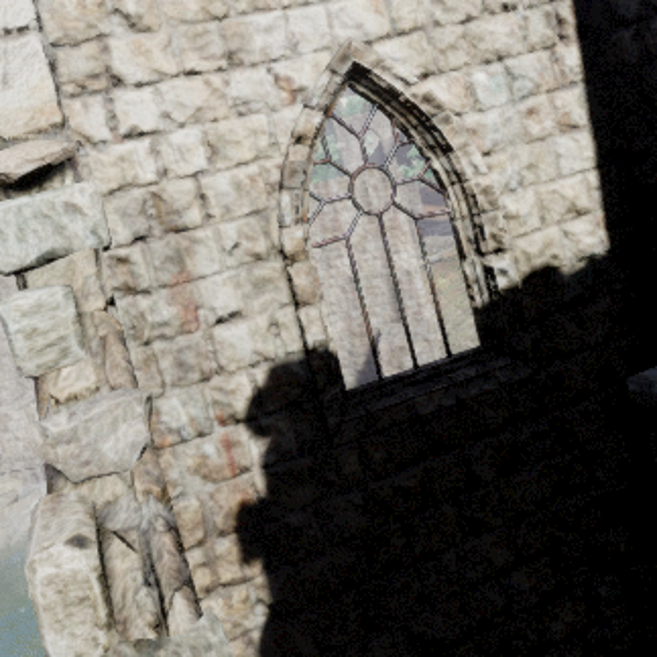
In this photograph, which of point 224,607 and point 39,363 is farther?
point 224,607

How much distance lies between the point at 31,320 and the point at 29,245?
455 millimetres

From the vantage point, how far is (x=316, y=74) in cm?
543

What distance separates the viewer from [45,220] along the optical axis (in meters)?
3.10

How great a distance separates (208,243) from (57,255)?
86.6 inches

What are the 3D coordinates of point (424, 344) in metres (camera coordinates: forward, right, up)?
(26.99, 3.69, -0.46)

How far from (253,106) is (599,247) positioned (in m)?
3.71

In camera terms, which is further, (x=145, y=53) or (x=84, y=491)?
(x=145, y=53)

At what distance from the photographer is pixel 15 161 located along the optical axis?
3011mm

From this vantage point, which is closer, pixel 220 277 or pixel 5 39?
pixel 5 39

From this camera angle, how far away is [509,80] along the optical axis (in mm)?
6128

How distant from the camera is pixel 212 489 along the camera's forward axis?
219 inches

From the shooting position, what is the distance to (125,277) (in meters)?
5.08

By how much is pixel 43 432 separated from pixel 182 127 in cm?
327

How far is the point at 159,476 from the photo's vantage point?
2659 mm

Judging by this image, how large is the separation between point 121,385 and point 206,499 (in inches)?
114

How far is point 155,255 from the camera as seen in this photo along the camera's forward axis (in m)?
5.14

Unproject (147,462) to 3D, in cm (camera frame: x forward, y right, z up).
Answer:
(267, -73, -52)

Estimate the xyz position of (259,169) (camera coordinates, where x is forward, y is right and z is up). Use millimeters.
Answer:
(5359, -587, 1351)

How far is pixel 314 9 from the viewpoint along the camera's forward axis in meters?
5.35

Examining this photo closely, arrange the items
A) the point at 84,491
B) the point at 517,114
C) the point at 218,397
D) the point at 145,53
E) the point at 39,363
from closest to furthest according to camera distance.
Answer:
the point at 84,491
the point at 39,363
the point at 145,53
the point at 218,397
the point at 517,114

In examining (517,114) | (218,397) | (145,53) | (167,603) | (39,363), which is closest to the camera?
(167,603)

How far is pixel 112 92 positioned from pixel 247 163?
1246 millimetres
